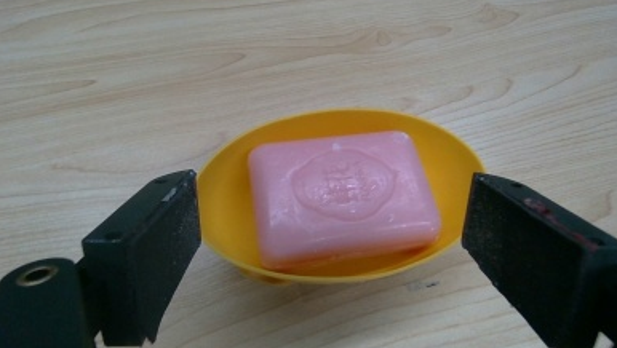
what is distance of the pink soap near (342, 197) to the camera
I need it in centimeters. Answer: approximately 14.2 centimeters
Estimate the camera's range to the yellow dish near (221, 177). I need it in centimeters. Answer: approximately 15.1 centimeters
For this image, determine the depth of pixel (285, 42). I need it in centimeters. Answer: approximately 25.2 centimeters
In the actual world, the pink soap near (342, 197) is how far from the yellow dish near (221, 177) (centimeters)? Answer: approximately 5.3 centimeters
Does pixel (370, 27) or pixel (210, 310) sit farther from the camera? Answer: pixel (370, 27)
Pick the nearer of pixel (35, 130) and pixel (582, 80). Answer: pixel (35, 130)
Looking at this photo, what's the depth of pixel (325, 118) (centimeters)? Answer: approximately 16.1 centimeters
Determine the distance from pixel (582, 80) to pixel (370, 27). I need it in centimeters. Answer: approximately 16.6 centimeters
